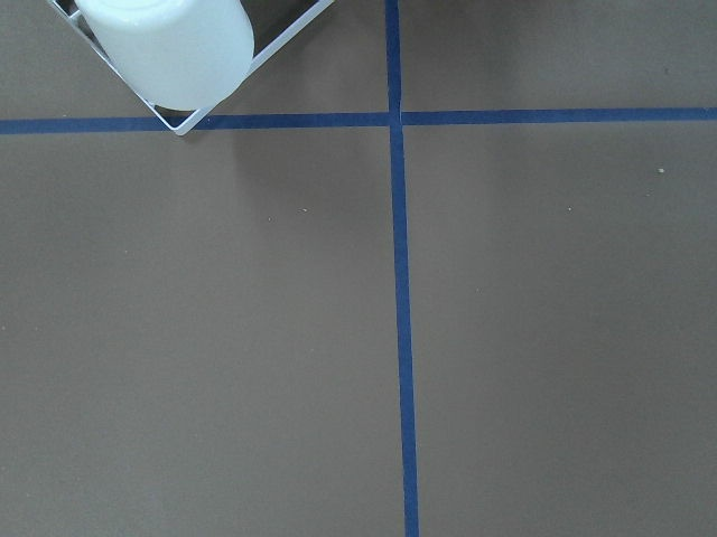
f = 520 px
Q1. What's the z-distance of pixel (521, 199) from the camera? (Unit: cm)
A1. 39.4cm.

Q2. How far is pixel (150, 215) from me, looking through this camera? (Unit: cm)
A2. 37.9cm.

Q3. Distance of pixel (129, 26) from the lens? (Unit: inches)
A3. 8.5in.

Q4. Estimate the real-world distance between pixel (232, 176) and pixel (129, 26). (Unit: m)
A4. 0.170m.

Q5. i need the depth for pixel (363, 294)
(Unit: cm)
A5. 38.7cm.

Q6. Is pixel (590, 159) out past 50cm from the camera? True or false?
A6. False.

